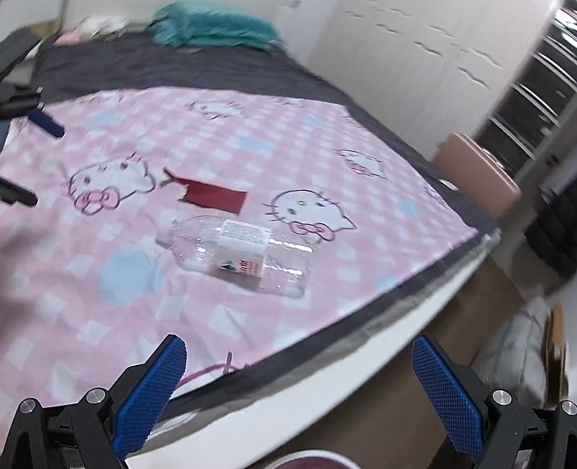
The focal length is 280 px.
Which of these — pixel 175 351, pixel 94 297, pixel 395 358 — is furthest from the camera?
pixel 395 358

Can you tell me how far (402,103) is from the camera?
5.712 ft

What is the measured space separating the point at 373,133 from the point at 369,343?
91.0cm

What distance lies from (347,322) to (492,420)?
11.30 inches

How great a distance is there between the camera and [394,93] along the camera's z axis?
1.761 m

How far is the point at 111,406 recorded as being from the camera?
59 millimetres

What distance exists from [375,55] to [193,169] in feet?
6.530

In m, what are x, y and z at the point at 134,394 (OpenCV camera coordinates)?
(-0.047, 0.047, 0.066)

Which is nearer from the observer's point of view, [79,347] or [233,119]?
[79,347]

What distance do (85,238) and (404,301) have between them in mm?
482

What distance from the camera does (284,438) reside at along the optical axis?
0.242 meters

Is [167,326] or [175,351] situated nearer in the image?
[175,351]

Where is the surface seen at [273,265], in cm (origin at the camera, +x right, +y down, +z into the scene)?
(-2.0, 4.2, 38.5)

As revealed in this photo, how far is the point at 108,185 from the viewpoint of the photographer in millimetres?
382

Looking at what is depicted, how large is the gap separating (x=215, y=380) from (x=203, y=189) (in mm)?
308

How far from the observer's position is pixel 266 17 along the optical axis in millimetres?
1678

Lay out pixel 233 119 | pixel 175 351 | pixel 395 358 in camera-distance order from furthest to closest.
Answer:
pixel 395 358, pixel 233 119, pixel 175 351

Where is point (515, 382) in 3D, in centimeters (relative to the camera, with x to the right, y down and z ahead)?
(69.0, 43.1, 56.1)

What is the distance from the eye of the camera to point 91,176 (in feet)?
1.243

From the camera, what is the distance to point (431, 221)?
697 millimetres

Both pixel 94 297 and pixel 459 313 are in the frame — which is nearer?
pixel 94 297

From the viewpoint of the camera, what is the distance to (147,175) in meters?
0.430

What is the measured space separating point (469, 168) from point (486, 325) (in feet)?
2.982
